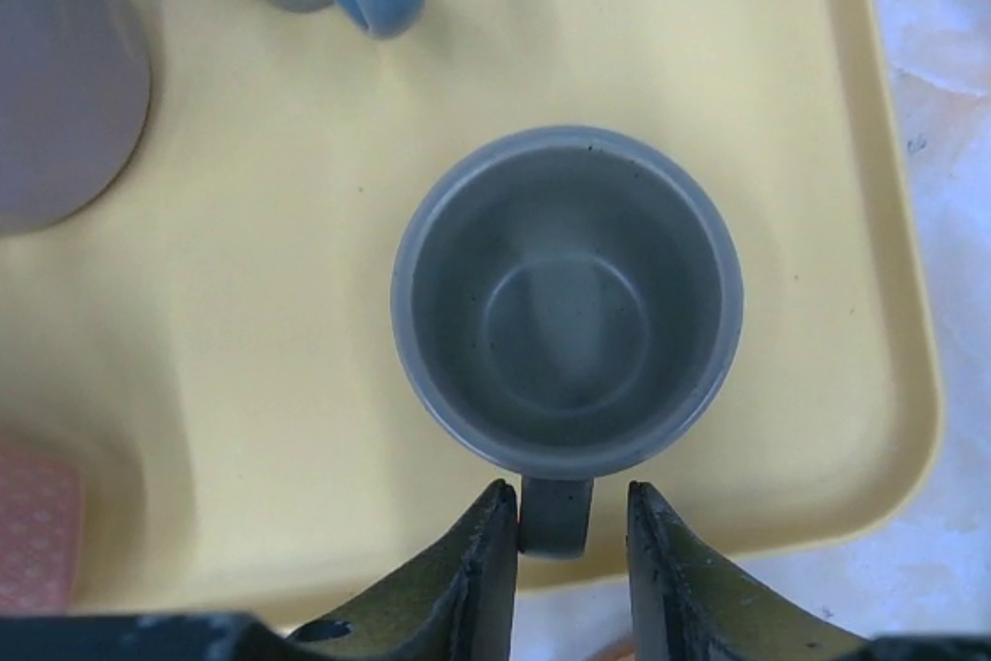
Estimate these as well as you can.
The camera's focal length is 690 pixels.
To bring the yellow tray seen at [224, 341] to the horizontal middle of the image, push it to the right.
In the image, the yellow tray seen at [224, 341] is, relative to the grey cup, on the left.
